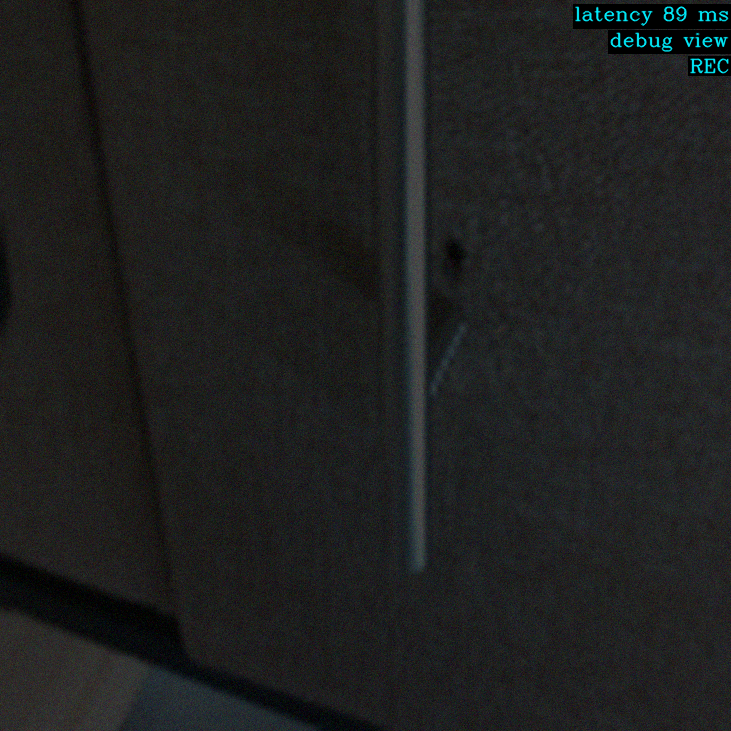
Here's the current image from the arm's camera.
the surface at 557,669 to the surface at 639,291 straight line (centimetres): 10.8
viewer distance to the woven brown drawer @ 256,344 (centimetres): 24.8
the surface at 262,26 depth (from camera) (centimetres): 21.0
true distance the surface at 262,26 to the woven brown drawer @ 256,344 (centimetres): 7.8
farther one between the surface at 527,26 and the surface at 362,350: surface at 362,350
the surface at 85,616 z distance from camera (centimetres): 33.7
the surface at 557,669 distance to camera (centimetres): 25.3
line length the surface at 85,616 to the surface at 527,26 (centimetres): 27.2
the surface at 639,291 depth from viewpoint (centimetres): 20.1
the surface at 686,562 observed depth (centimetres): 22.4
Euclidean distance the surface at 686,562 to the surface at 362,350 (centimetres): 11.1
